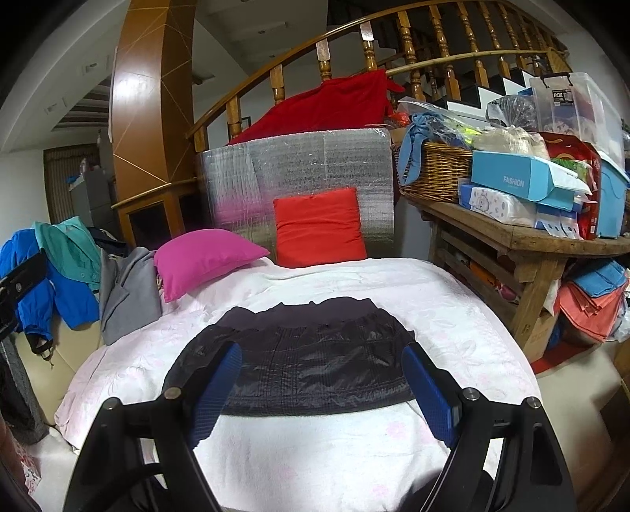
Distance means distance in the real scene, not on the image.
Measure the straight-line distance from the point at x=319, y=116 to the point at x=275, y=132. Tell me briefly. Just about 235 millimeters.
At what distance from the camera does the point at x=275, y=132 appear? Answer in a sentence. The depth is 1044 millimeters.
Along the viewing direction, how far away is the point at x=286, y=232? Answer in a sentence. It's roughly 1116 millimeters from the lens.
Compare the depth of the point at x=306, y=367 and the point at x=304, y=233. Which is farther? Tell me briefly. the point at x=304, y=233
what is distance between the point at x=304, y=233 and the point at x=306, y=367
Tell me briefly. roughly 773 millimeters
